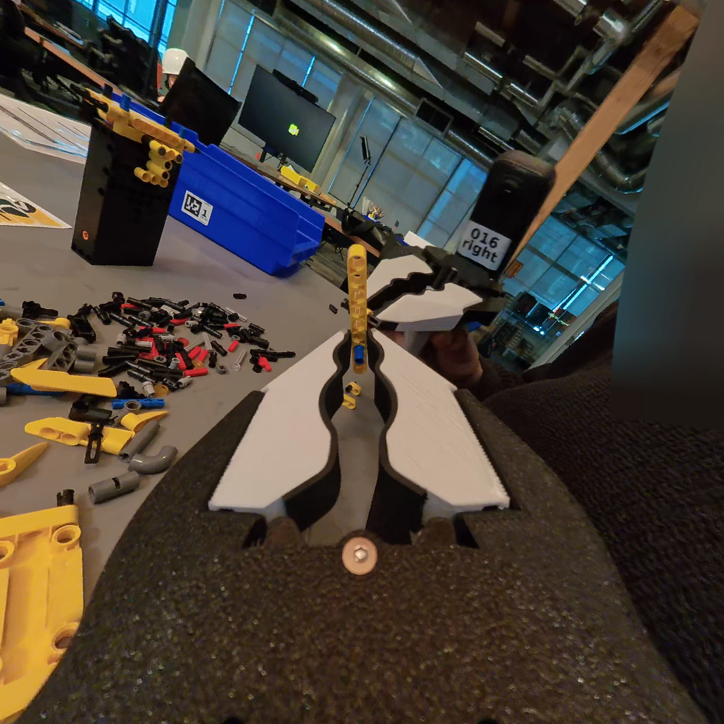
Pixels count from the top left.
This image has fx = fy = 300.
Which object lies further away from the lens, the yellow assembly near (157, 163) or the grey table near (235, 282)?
the grey table
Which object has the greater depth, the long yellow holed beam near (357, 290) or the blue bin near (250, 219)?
the blue bin
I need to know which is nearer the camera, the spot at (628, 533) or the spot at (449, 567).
the spot at (449, 567)
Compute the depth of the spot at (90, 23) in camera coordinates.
3828 mm
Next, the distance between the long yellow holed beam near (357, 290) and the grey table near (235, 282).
309 mm
